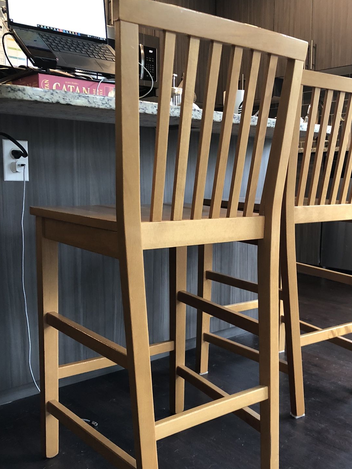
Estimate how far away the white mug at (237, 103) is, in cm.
165.8
